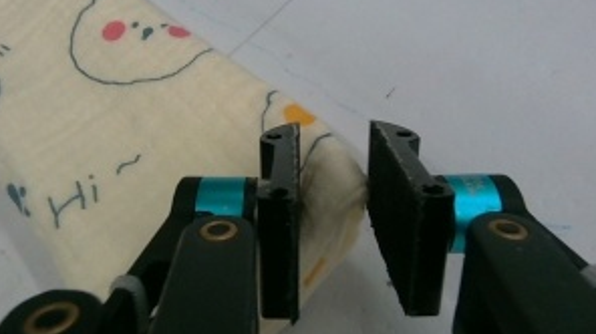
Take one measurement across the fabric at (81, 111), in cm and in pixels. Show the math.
Physical size ≈ 7.4 cm
Endpoints: (15, 206), (154, 8)
Size in the image = √((154 − 15)² + (206 − 8)²) = 242 px
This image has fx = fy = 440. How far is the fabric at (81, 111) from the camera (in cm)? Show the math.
Distance = focal length × physical size / size in the image = 440 × 7.4 / 242 = 13.5 cm
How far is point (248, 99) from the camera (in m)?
0.121
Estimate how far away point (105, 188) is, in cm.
11.7
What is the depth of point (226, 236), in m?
0.064
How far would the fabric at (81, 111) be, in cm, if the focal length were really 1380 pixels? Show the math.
Distance = focal length × physical size / size in the image = 1380 × 7.4 / 242 = 42.2 cm
